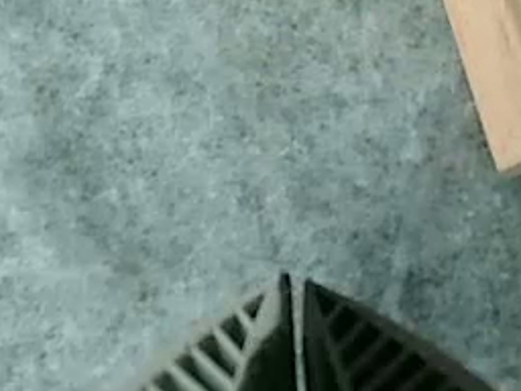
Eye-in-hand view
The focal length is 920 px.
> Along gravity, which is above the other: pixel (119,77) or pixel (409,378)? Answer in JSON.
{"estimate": "pixel (409,378)"}
